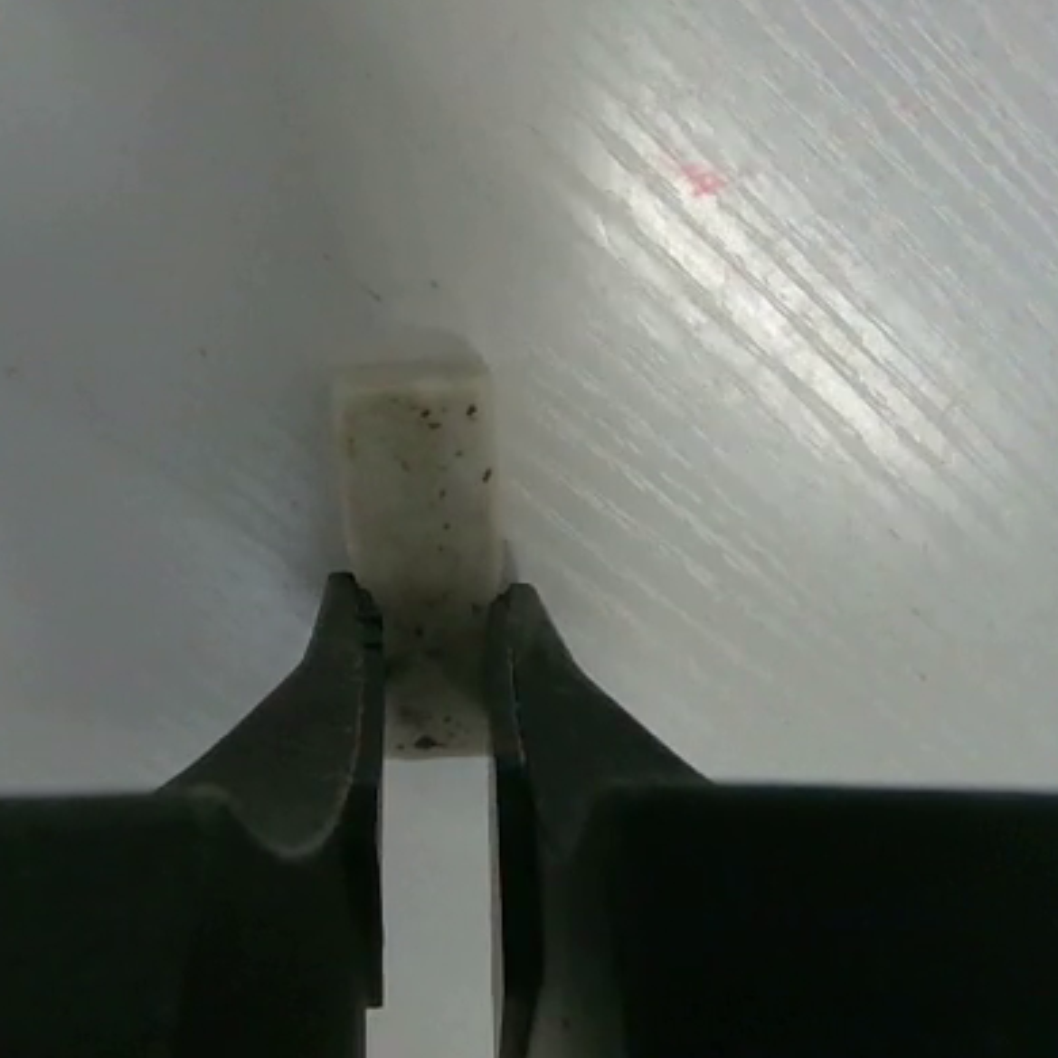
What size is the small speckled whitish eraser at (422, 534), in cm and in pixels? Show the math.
True size ≈ 5.0 cm
Opposite edges: (408, 365), (442, 751)
Size in the image = √((442 - 408)² + (751 - 365)²) = 387 px
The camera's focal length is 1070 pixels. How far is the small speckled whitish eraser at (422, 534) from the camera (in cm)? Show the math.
Distance = focal length × true size / size in the image = 1070 × 5.0 / 387 = 13.8 cm
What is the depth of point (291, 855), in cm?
4.1
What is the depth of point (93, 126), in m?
0.13
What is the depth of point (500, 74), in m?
0.13
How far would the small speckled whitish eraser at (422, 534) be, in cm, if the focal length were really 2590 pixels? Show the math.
Distance = focal length × true size / size in the image = 2590 × 5.0 / 387 = 33.5 cm
